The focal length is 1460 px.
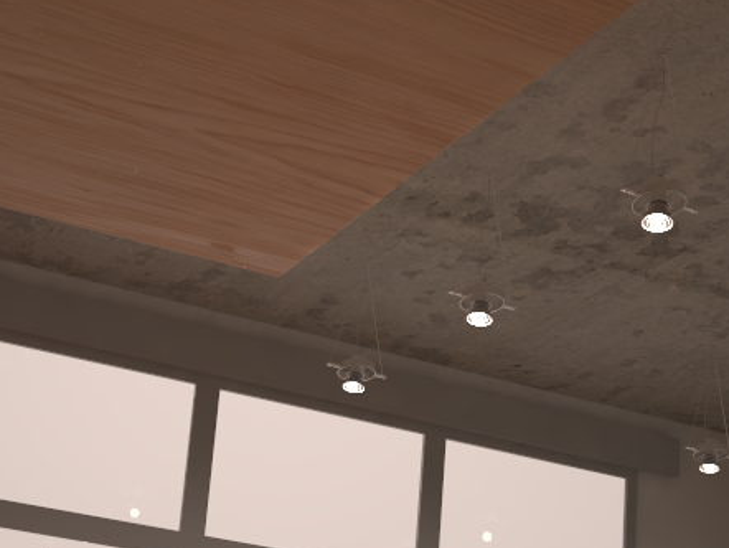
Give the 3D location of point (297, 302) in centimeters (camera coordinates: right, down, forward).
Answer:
(-26, 11, 563)

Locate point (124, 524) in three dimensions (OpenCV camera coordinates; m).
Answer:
(-0.89, 0.92, 5.31)

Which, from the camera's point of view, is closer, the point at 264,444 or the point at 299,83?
the point at 299,83

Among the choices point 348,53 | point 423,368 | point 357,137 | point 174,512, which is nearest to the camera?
point 348,53

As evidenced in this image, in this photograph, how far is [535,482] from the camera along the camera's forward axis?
621cm

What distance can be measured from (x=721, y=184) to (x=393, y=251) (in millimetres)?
1162

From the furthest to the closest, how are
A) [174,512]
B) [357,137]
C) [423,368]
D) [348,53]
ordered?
[423,368] > [174,512] > [357,137] > [348,53]

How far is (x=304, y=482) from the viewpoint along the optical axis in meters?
5.71

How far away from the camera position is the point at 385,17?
2.32 meters

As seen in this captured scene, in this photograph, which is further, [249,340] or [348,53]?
[249,340]

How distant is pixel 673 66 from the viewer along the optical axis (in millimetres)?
3907

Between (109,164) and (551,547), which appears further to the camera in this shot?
(551,547)

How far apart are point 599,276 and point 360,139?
265 centimetres

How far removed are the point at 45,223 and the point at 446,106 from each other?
2.83 m

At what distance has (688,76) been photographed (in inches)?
155

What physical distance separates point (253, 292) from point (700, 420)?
7.47ft

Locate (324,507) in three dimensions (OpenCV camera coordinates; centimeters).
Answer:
(-16, 92, 572)

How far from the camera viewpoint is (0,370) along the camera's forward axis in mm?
5287

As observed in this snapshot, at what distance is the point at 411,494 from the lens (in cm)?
592

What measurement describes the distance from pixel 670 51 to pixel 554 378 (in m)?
2.60

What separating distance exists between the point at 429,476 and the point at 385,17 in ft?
12.7

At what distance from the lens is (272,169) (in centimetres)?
283

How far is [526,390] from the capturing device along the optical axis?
20.8ft
